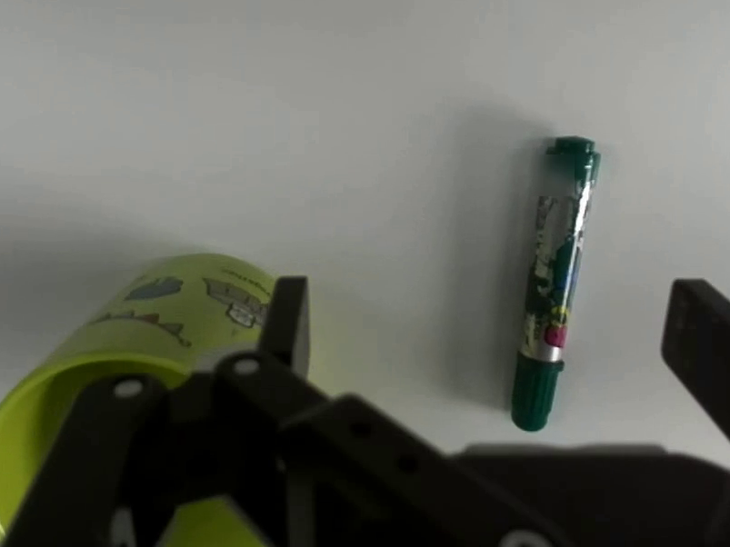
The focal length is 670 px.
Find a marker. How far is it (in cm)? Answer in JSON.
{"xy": [555, 283], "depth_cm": 25.5}
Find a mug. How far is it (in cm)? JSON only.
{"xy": [173, 297], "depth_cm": 21.4}
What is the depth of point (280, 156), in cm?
25.8
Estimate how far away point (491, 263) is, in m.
0.269
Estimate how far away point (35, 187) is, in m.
0.261
